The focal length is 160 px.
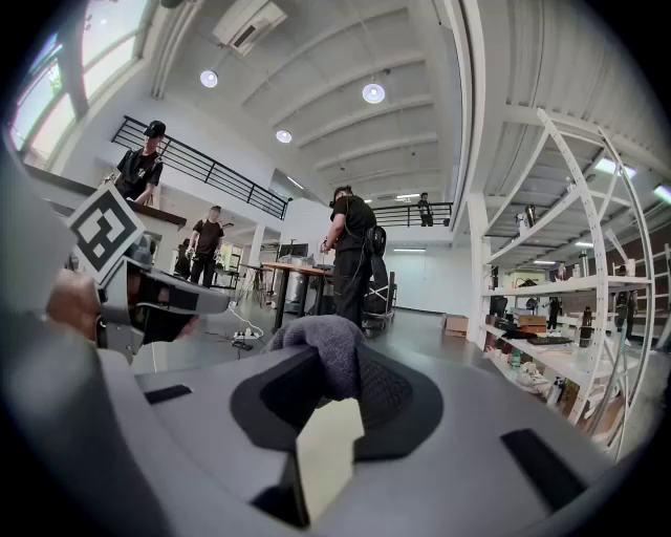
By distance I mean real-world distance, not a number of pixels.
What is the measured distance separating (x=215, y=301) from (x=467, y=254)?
640.7 centimetres

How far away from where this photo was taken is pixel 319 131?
4818 mm

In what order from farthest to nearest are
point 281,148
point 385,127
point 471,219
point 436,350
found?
1. point 281,148
2. point 385,127
3. point 471,219
4. point 436,350

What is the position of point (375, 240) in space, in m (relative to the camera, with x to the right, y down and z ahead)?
(0.346, -0.190, 1.322)

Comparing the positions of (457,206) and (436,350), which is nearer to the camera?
(436,350)

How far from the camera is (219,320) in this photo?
5.054 ft

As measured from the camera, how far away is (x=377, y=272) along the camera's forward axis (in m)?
1.32

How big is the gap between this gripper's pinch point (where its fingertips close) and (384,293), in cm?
274.1

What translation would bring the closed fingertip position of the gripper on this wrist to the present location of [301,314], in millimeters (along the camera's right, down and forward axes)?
(-442, 625, 1910)

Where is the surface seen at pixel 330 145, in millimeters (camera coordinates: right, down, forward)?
(-178, -4595, 5363)

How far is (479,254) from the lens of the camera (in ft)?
6.06

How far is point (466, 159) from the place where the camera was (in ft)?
5.72

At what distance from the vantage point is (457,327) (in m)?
2.02

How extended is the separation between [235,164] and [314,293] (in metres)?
5.18

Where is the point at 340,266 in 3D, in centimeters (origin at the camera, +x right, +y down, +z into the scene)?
(4.3, 3.5, 139.8)

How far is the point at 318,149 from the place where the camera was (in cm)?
563.8

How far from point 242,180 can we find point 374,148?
4.85m

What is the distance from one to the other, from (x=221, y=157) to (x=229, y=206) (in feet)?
5.46

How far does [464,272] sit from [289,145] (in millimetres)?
8265

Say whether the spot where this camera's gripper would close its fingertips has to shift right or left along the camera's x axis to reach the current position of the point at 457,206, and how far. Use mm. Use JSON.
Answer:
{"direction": "right", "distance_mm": 2734}

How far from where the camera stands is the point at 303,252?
4538 mm

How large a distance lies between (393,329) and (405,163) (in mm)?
6217

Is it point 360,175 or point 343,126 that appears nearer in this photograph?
point 343,126

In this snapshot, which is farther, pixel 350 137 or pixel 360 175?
pixel 360 175

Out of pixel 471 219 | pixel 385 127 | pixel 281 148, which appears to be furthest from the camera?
pixel 281 148

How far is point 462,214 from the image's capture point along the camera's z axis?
273.3 cm

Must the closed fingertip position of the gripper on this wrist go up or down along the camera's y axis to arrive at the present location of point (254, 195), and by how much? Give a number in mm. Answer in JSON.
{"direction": "up", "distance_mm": 2390}
